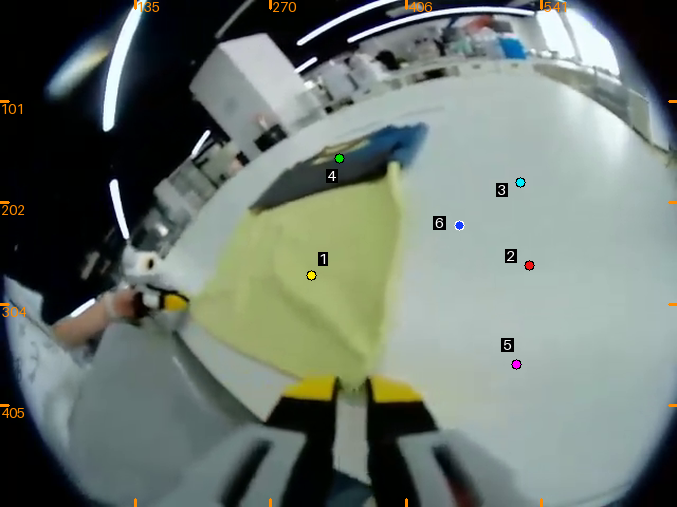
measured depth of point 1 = 20 cm
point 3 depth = 14 cm
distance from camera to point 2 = 11 cm
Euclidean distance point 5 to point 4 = 40 cm
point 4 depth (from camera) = 37 cm
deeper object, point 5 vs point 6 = point 6
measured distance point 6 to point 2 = 7 cm
